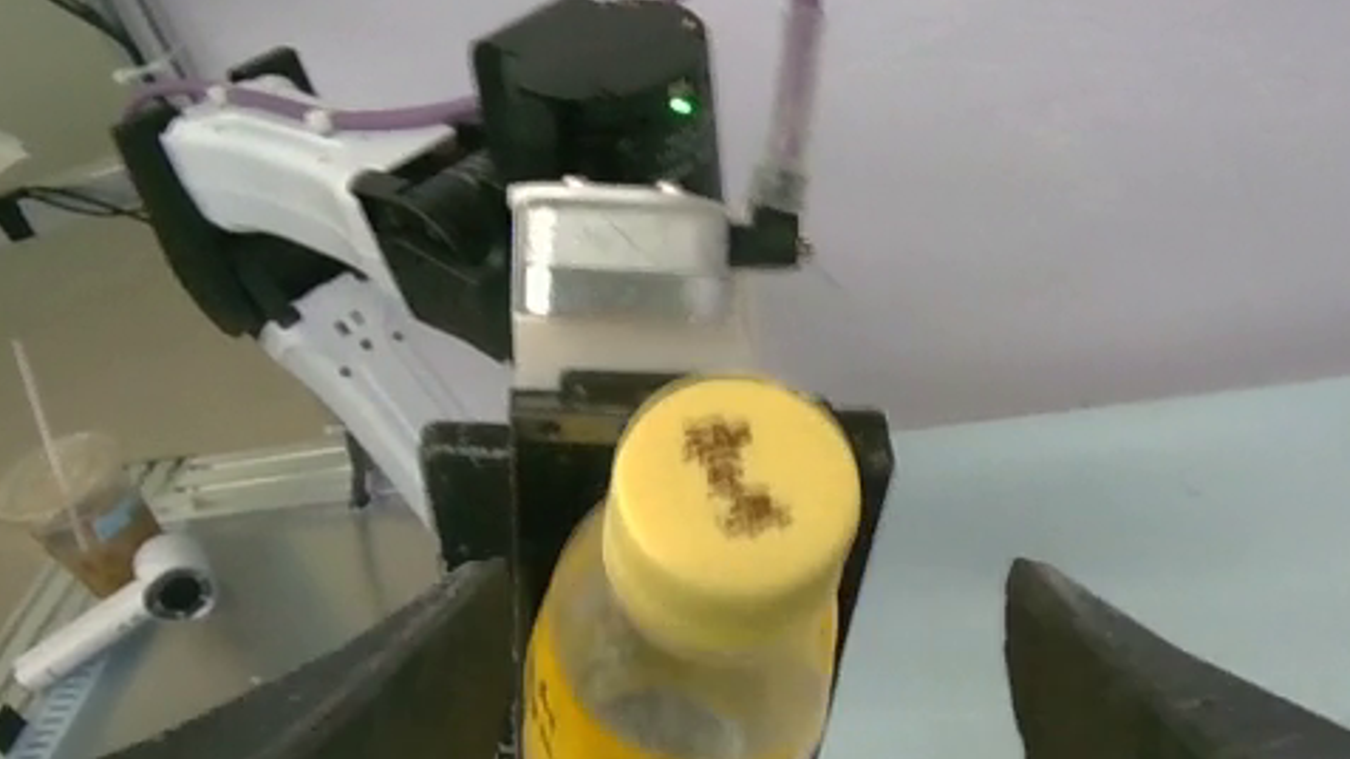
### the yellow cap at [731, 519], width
2.9 cm.

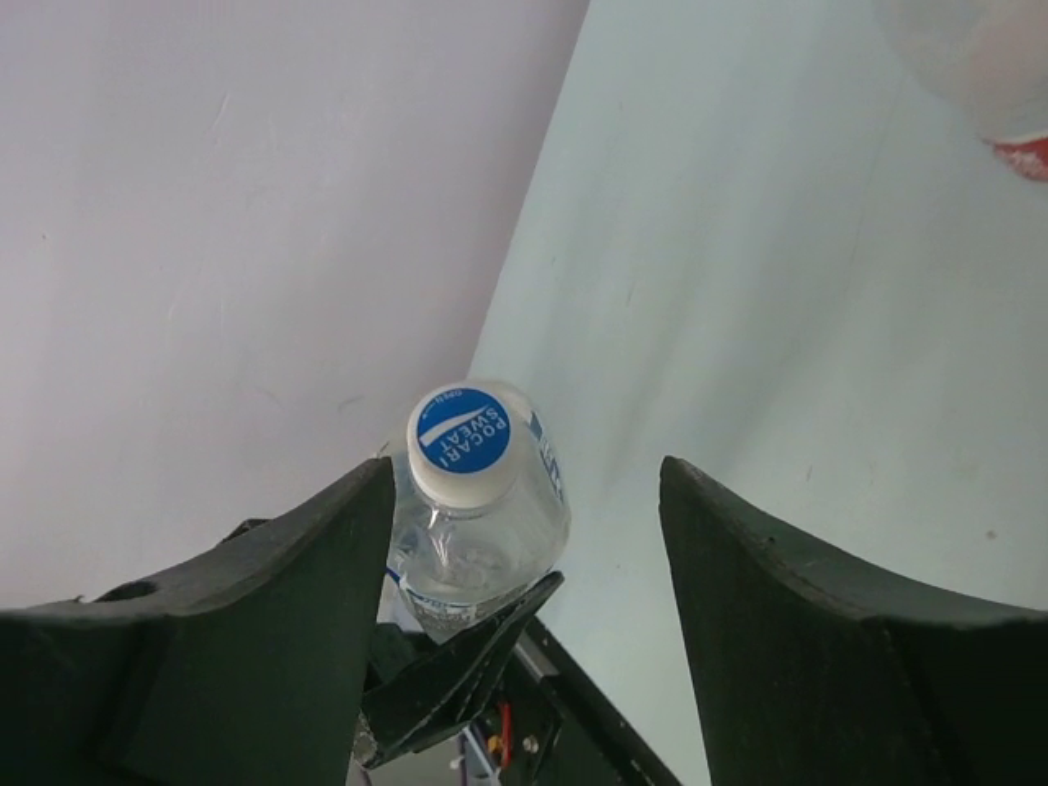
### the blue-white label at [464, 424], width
2.6 cm.

